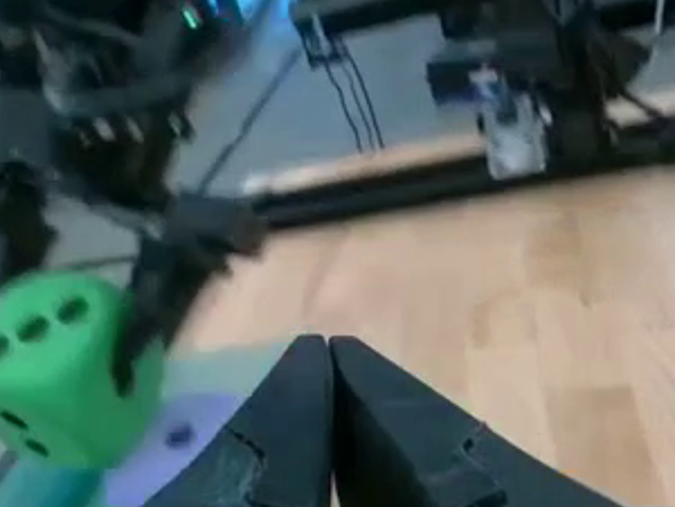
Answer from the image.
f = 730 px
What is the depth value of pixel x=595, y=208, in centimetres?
Looks like 63.4cm.
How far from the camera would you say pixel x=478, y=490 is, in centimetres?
6.4cm.
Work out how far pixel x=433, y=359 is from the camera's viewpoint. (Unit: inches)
It's 20.3in away.
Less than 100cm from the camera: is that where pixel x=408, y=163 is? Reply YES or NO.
YES
